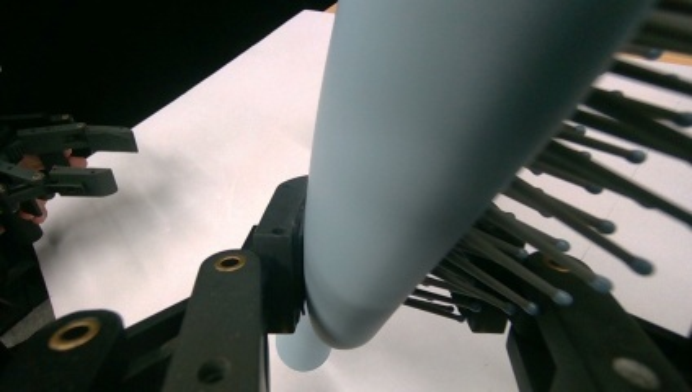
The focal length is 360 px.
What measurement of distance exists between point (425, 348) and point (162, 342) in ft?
0.572

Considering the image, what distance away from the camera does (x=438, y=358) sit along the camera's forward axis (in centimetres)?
20.1

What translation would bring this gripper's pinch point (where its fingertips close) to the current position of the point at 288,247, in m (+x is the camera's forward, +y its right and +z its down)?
(-0.035, -0.021, 0.005)

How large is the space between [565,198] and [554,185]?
0.043 feet

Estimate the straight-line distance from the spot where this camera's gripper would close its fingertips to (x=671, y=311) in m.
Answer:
0.186

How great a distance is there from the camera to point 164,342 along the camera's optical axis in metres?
0.065

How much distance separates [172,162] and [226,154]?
7.0 centimetres

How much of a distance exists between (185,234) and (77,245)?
0.127m

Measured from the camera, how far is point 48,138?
30.4 cm

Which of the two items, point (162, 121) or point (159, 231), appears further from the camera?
point (162, 121)

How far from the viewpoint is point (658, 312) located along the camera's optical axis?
0.613ft

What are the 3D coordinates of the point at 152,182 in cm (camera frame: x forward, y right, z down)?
(39.0, -21.3, -1.5)

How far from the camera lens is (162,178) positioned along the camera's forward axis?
38.9 cm

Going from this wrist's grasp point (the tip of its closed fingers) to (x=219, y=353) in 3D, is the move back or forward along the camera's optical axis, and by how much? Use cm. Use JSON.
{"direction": "back", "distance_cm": 6.1}

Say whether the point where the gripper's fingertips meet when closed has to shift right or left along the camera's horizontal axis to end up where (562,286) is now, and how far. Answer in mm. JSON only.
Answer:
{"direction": "right", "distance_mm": 32}

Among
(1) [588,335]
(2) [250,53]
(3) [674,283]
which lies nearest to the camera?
(1) [588,335]

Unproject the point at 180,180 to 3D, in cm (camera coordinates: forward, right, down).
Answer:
(37.9, -17.7, -1.6)

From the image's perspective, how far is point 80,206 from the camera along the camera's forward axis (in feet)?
1.297

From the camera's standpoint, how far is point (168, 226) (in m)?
0.336

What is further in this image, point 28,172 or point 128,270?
point 128,270

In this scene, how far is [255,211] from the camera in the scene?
31.8cm

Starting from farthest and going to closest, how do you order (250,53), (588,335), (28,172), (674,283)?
(250,53), (28,172), (674,283), (588,335)

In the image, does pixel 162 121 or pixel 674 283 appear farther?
pixel 162 121

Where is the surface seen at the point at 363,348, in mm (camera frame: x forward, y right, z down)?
(216, 11, 93)

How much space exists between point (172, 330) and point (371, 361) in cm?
16.8

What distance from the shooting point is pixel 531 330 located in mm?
66

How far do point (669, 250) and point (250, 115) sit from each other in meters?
0.395
